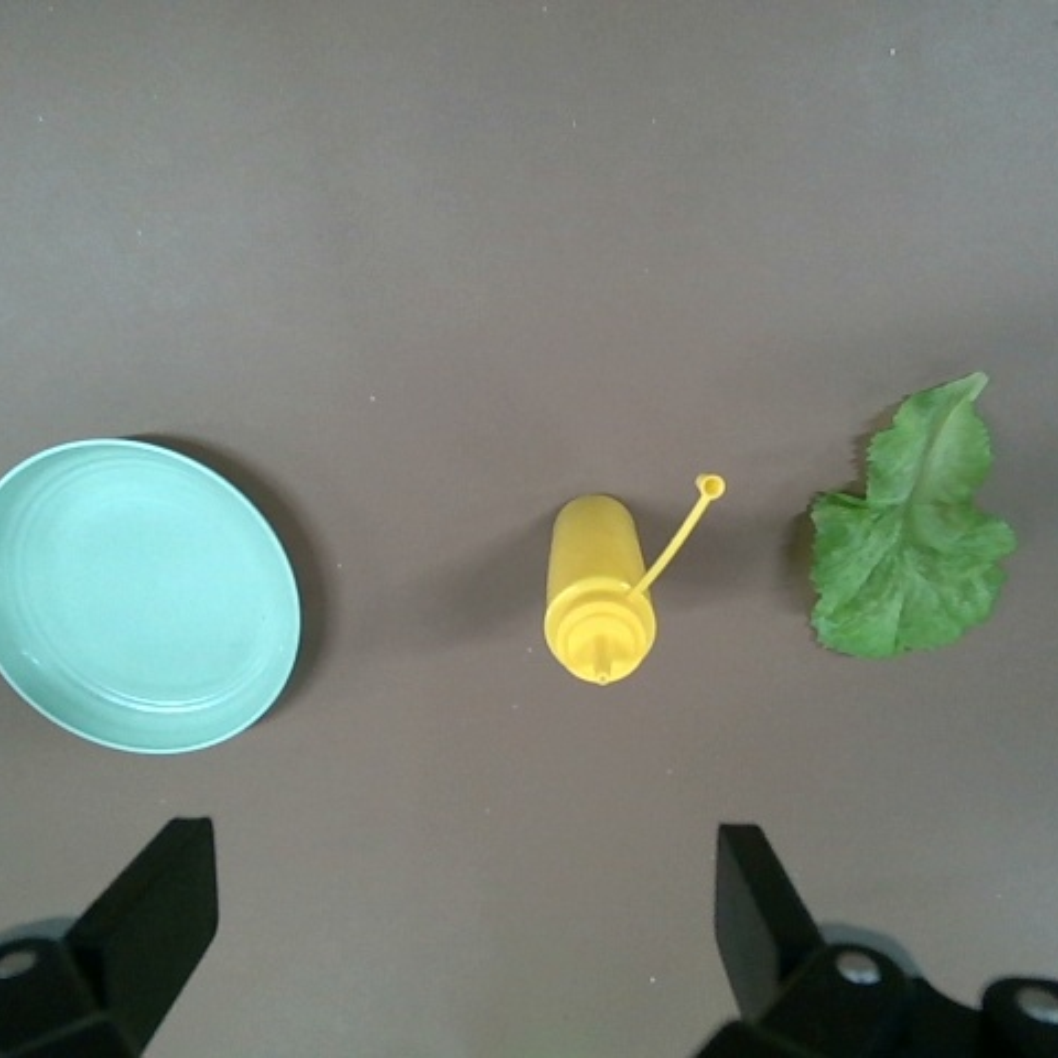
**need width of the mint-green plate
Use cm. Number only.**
20

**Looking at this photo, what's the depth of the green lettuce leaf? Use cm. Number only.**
49

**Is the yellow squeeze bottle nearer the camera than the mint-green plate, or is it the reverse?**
yellow squeeze bottle

